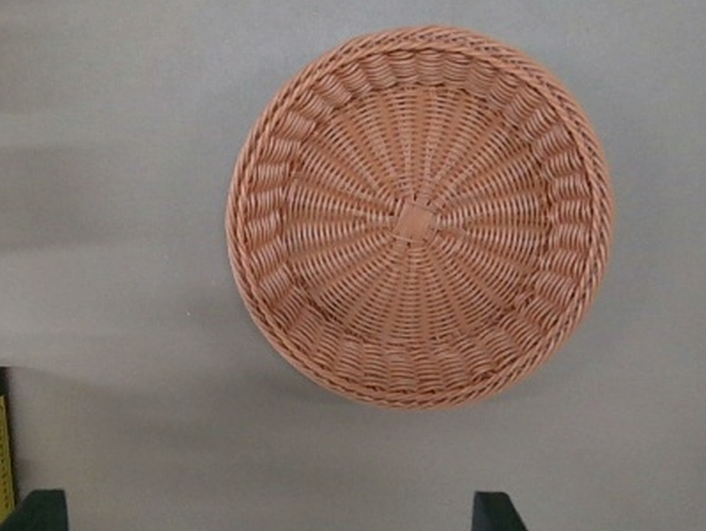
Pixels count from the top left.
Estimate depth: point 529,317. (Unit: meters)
0.561 m

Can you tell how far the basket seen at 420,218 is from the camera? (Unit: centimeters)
56.5 cm

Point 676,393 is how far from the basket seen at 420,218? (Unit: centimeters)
27.5 cm

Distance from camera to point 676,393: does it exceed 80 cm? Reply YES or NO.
NO

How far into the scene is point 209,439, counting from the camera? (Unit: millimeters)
618 mm

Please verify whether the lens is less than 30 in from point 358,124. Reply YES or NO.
YES

